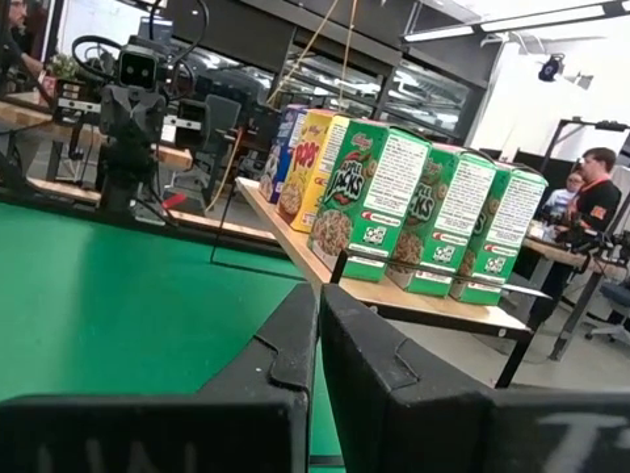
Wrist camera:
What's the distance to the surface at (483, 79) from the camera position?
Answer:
480.4 cm
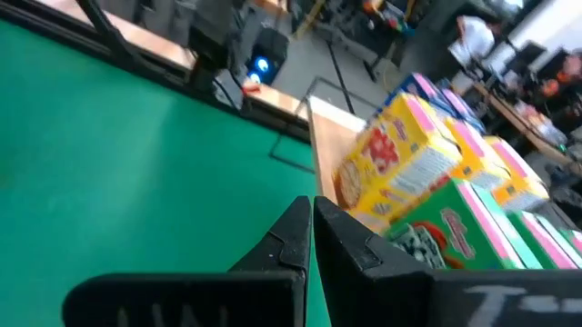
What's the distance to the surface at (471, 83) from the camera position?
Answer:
366.6 cm
